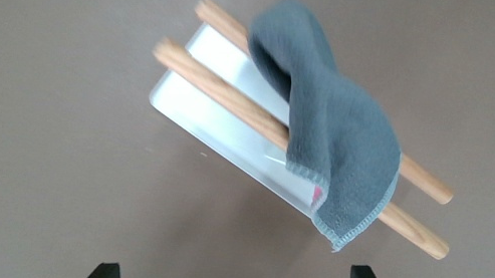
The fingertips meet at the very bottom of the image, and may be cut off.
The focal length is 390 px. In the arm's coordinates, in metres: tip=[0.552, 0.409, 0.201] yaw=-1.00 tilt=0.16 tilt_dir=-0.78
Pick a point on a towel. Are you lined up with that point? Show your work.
Towel: pixel (334, 131)
Going straight down, the gripper lands at: (217, 181)
Error right in the image: about 0.055 m
Error up in the image: about 0.056 m
Image right, in the arm's axes = (cos(yaw), sin(yaw)) = (cos(-1.00), sin(-1.00)) = (0.540, -0.841)
Image up, in the arm's axes = (-sin(yaw), cos(yaw)) = (0.841, 0.540)
Move = error right * image right + error up * image up = 0.055 * (0.540, -0.841) + 0.056 * (0.841, 0.540) = (0.077, -0.016) m
Goal = tip + move = (0.552, 0.409) + (0.077, -0.016) = (0.629, 0.393) m
Distance to move = sqrt(0.077^2 + (-0.016)^2) = 0.079 m
Lined up (within 0.02 m)? 0.079 >= 0.02, so no
